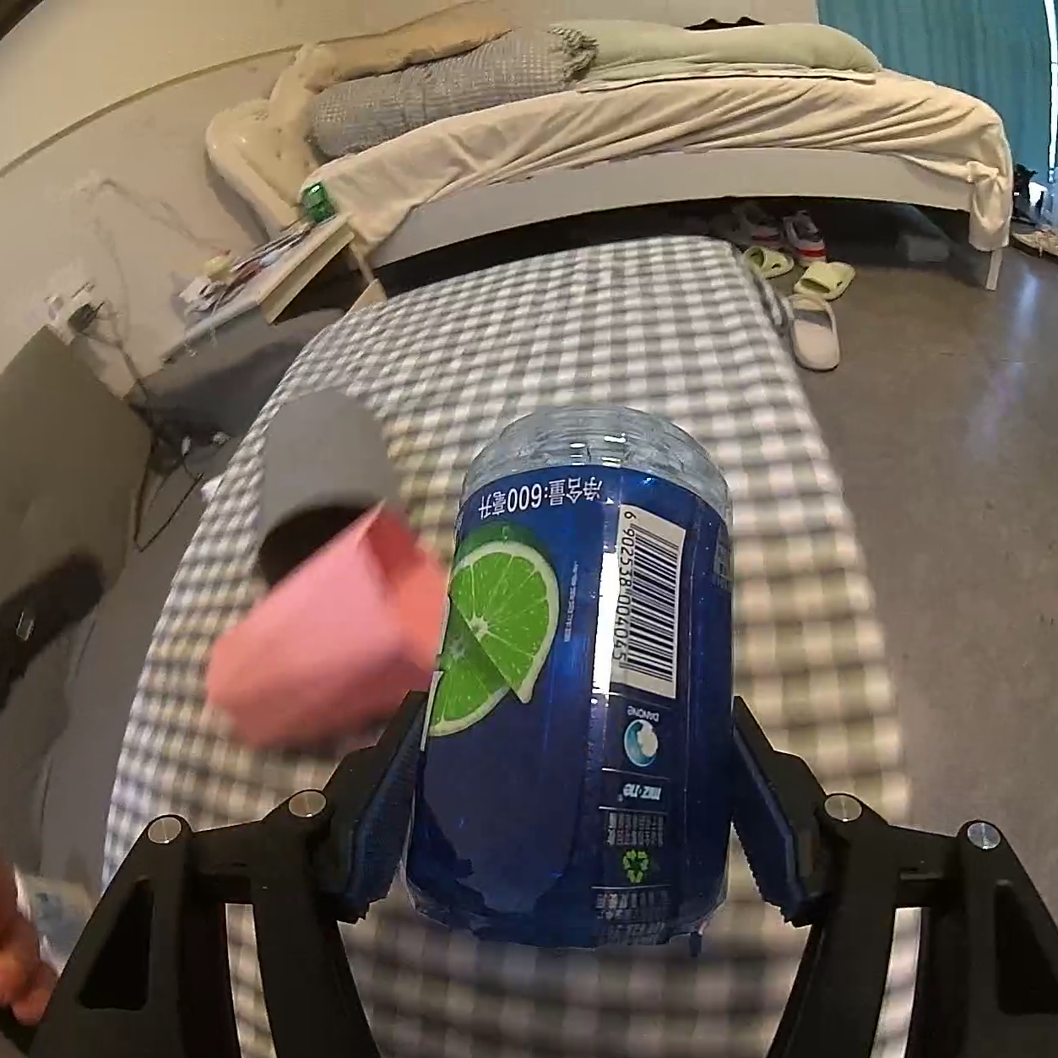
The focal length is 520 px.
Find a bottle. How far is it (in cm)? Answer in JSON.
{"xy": [573, 783], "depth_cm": 7.9}
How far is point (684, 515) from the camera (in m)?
0.103
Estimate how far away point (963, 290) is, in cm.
103.3
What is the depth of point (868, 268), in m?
1.152
